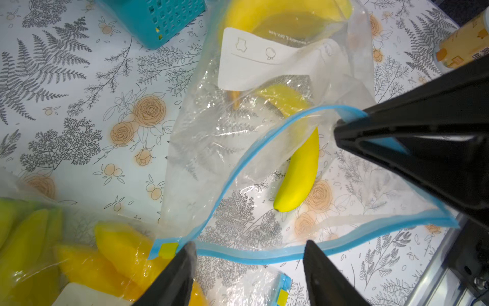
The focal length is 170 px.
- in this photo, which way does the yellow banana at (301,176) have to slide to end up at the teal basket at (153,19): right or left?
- left
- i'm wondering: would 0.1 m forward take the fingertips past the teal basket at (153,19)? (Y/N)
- N
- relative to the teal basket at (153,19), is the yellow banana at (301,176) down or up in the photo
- down
